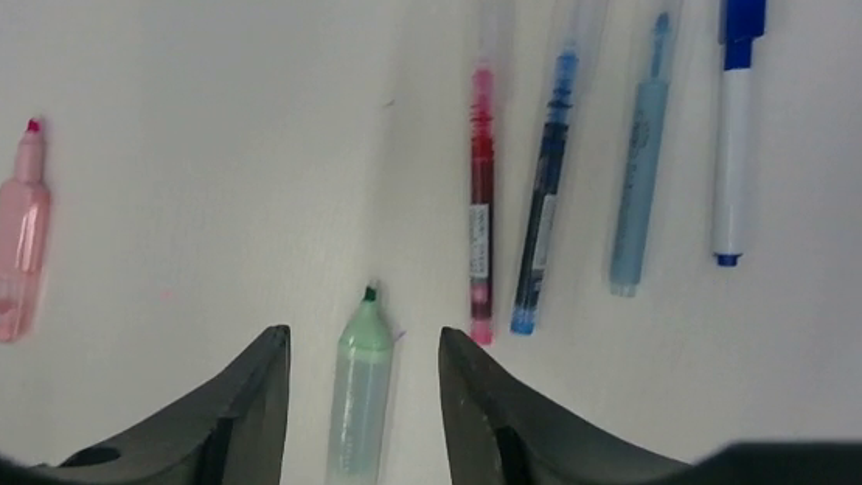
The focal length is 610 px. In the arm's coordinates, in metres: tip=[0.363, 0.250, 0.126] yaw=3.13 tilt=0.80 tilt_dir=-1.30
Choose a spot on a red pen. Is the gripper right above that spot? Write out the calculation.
Red pen: at (494, 2)
Spot straight below the gripper: (443, 278)
Error right in the picture ≈ 0.021 m
Error up in the picture ≈ 0.110 m
Picture right, in the arm's axes = (cos(yaw), sin(yaw)) = (cos(3.13), sin(3.13)) = (-1.000, 0.012)
Picture up, in the arm's axes = (-sin(yaw), cos(yaw)) = (-0.012, -1.000)
Move = error right * picture right + error up * picture up = 0.021 * (-1.000, 0.012) + 0.110 * (-0.012, -1.000) = (-0.022, -0.110) m
Goal = tip + move = (0.363, 0.250) + (-0.022, -0.110) = (0.341, 0.140) m
Length of the move = sqrt((-0.022)^2 + (-0.110)^2) = 0.112 m
Lined up (within 0.02 m)? 0.112 >= 0.02, so no
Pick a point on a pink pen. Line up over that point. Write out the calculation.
Pink pen: at (25, 199)
Spot straight below the gripper: (443, 278)
Error right in the picture ≈ -0.207 m
Error up in the picture ≈ 0.036 m
Picture right, in the arm's axes = (cos(yaw), sin(yaw)) = (cos(3.13), sin(3.13)) = (-1.000, 0.012)
Picture up, in the arm's axes = (-sin(yaw), cos(yaw)) = (-0.012, -1.000)
Move = error right * picture right + error up * picture up = -0.207 * (-1.000, 0.012) + 0.036 * (-0.012, -1.000) = (0.207, -0.038) m
Goal = tip + move = (0.363, 0.250) + (0.207, -0.038) = (0.570, 0.212) m
Length of the move = sqrt(0.207^2 + (-0.038)^2) = 0.210 m
Lined up before moving (within 0.02 m)? 0.210 >= 0.02, so no
